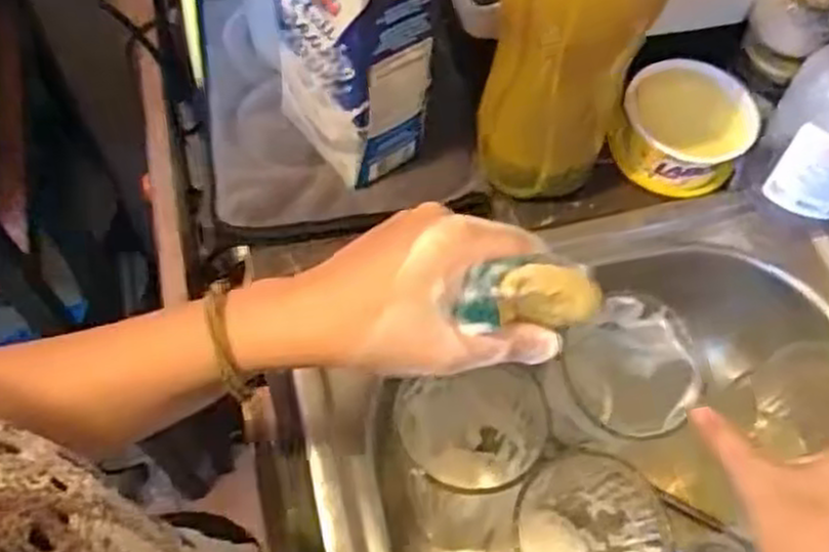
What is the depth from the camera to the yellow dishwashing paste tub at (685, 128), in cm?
57.4
